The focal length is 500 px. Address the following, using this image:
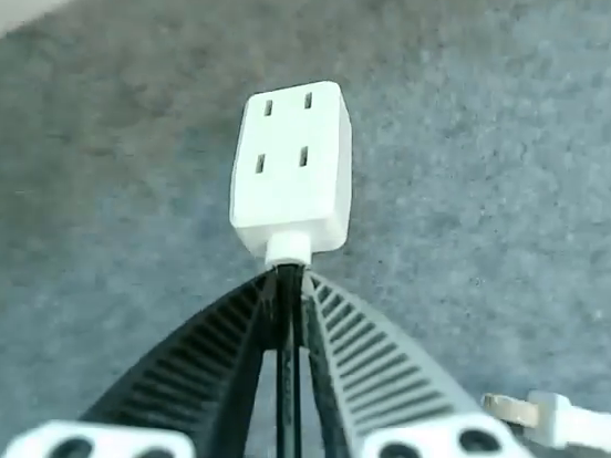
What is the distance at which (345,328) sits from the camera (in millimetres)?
103

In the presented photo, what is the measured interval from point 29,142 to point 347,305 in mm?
161

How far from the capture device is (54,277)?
0.190 metres

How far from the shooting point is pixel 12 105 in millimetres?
208

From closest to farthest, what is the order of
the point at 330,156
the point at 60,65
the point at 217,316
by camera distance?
the point at 217,316 < the point at 330,156 < the point at 60,65

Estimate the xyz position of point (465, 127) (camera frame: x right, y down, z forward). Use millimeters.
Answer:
(53, -34, 166)

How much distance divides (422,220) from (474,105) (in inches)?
1.68

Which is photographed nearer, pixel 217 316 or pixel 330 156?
pixel 217 316

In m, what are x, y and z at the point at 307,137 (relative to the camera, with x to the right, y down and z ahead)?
(0.000, -0.025, 0.134)

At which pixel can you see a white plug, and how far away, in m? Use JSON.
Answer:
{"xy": [547, 420], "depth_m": 0.134}

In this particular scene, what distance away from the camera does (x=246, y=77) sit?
0.612ft

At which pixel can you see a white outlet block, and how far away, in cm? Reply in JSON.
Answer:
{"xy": [289, 166], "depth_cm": 13.2}

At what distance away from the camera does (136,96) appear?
195 millimetres

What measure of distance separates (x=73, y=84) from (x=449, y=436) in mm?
194

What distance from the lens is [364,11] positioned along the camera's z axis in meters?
0.181

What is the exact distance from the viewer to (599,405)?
146 mm

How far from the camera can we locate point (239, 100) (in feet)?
0.610

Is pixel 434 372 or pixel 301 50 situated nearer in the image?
pixel 434 372

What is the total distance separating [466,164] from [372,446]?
0.114 m
